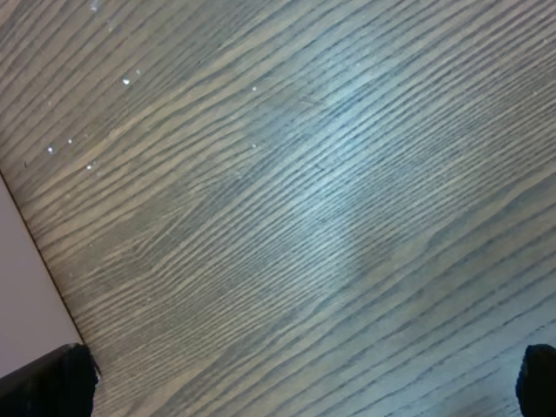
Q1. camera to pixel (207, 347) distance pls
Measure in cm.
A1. 30 cm

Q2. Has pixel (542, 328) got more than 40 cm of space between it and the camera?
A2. No

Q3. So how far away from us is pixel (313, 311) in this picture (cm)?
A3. 28 cm

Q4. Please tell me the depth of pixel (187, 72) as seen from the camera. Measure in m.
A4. 0.29 m

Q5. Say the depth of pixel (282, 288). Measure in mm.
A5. 280 mm

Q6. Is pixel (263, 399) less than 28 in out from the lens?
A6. Yes

